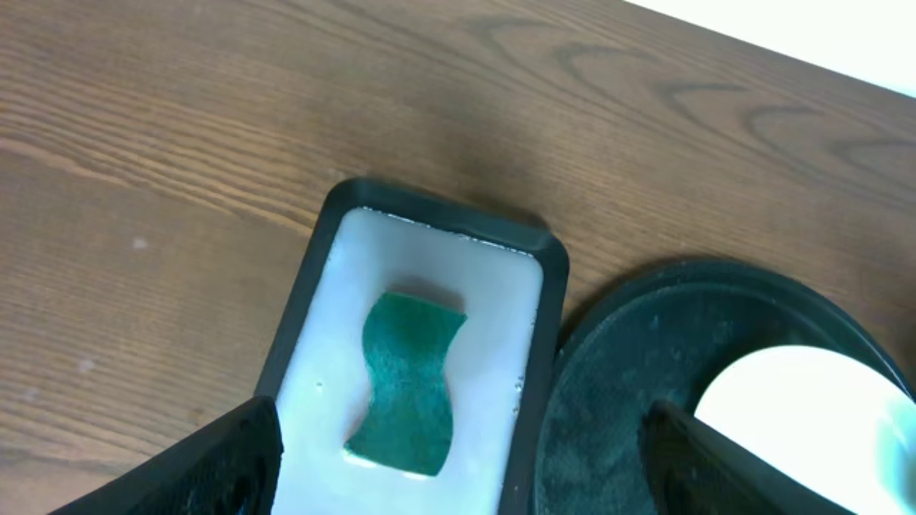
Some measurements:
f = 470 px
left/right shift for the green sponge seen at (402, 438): 38 millimeters to the left
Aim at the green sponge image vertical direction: down
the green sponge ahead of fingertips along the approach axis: 151 millimeters
